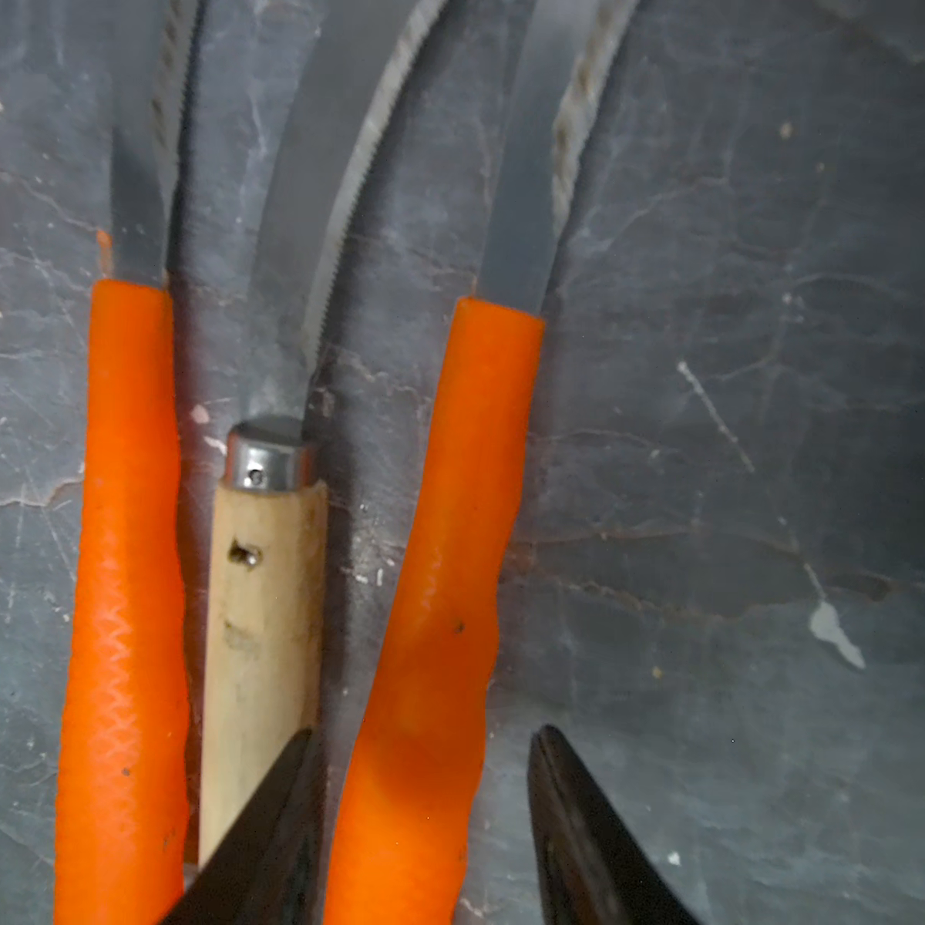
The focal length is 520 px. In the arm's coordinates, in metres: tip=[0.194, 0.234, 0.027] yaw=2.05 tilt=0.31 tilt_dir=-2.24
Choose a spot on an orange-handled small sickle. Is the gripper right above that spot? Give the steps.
Orange-handled small sickle: pixel (398, 862)
Where the gripper would land: (435, 739)
Error right in the picture ≈ -0.008 m
Error up in the picture ≈ -0.028 m
Picture right, in the arm's axes = (cos(yaw), sin(yaw)) = (cos(2.05), sin(2.05)) = (-0.461, 0.887)
Picture up, in the arm's axes = (-sin(yaw), cos(yaw)) = (-0.887, -0.461)
Move = error right * picture right + error up * picture up = -0.008 * (-0.461, 0.887) + (-0.028) * (-0.887, -0.461) = (0.029, 0.006) m
Target = tip + move = (0.194, 0.234) + (0.029, 0.006) = (0.223, 0.240) m
Length of the move = sqrt(0.029^2 + 0.006^2) = 0.030 m
Lined up (within 0.02 m)? 0.030 >= 0.02, so no
